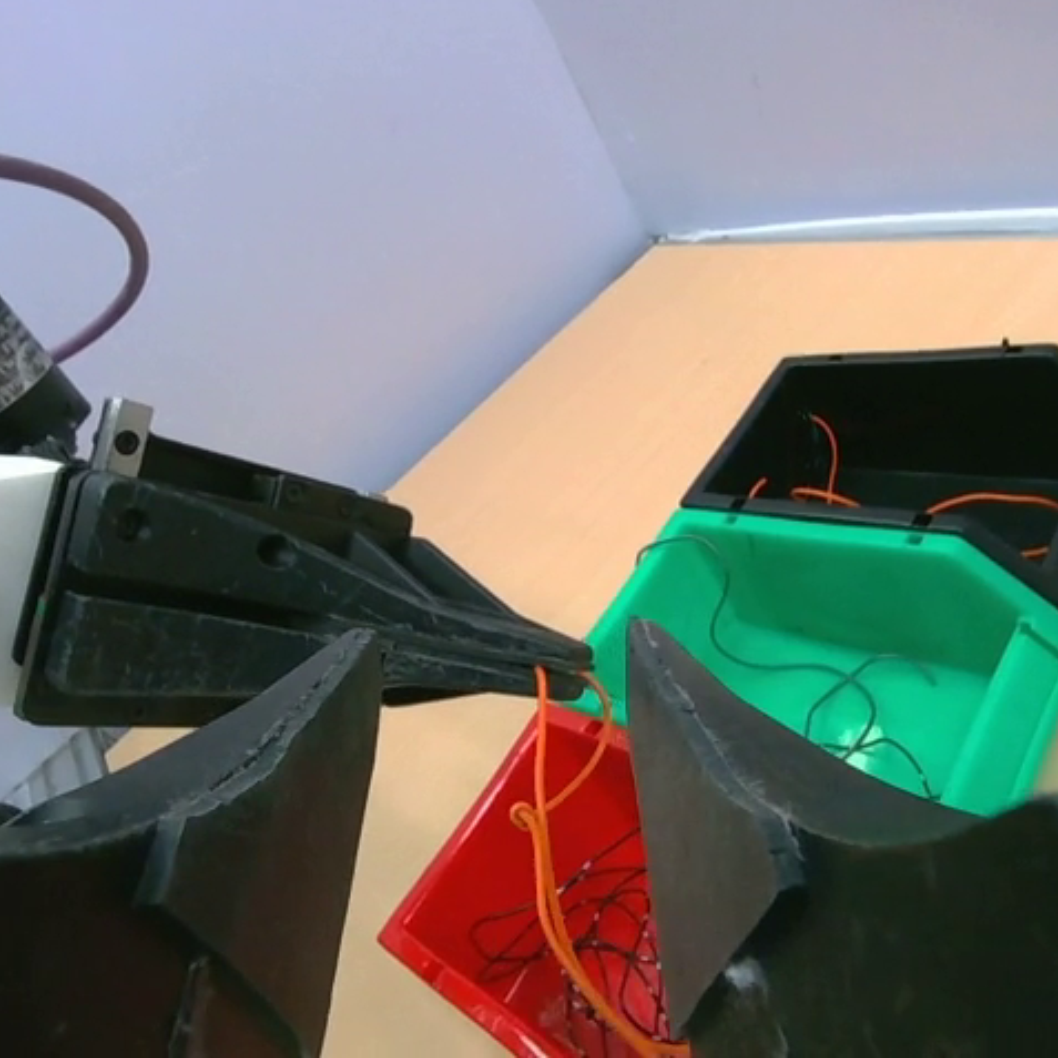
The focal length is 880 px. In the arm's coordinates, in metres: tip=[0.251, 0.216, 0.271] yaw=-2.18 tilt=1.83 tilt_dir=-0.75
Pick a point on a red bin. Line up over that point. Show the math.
Red bin: pixel (464, 950)
Where the gripper would land: below the image
Error right in the image ≈ -0.132 m
Error up in the image ≈ 0.086 m
Image right, in the arm's axes = (cos(yaw), sin(yaw)) = (cos(-2.18), sin(-2.18)) = (-0.572, -0.820)
Image up, in the arm's axes = (-sin(yaw), cos(yaw)) = (0.820, -0.572)
Move = error right × image right + error up × image up = -0.132 × (-0.572, -0.820) + 0.086 × (0.820, -0.572) = (0.146, 0.059) m
Target = tip + move = (0.251, 0.216) + (0.146, 0.059) = (0.397, 0.275) m
Length of the move = √(0.146² + 0.059²) = 0.157 m
Already lined up (within 0.02 m)? 0.157 ≥ 0.02, so no
